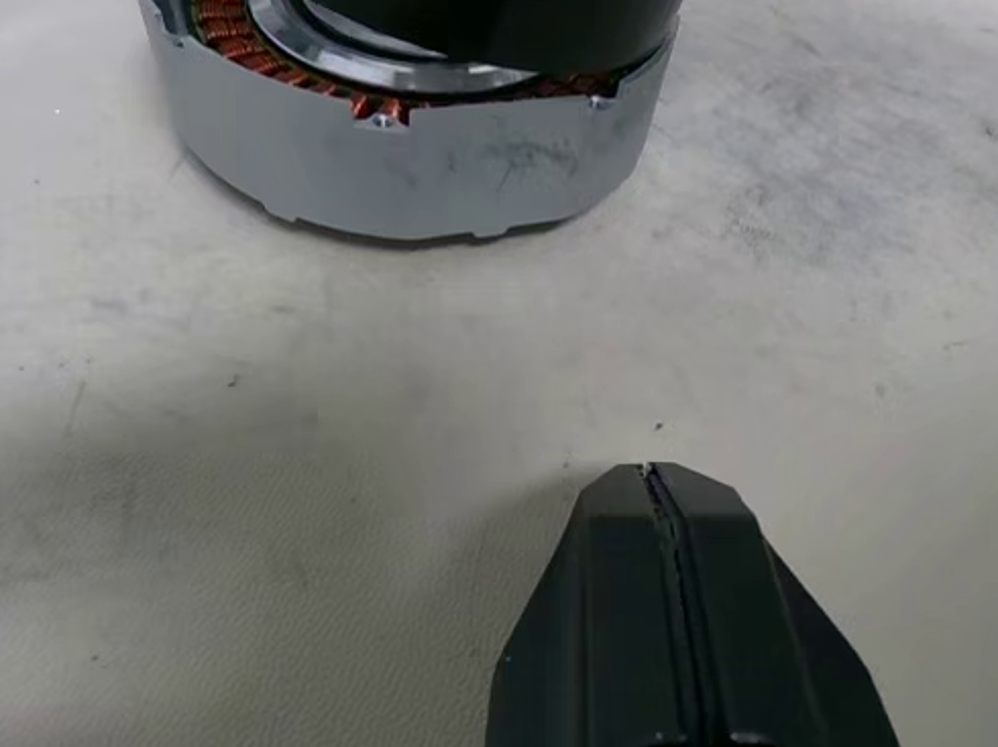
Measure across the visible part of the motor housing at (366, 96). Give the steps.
Actual span ~ 7.7 cm
Endpoints: (158, 55), (641, 152)
Span in the image = sqrt((641 - 158)**2 + (152 - 55)**2) = 493 px
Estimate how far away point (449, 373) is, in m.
0.118
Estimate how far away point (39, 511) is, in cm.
9.5
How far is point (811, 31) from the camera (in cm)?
19.7
